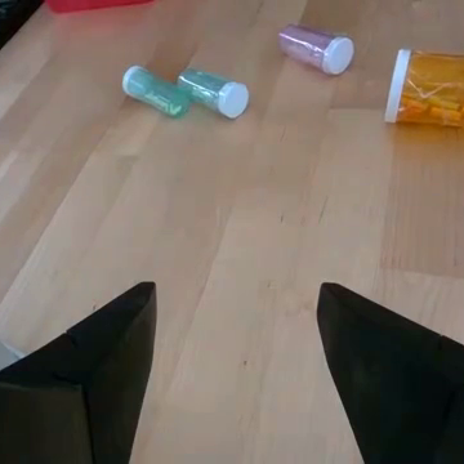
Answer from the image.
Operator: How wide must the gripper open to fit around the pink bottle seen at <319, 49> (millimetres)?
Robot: 27 mm.
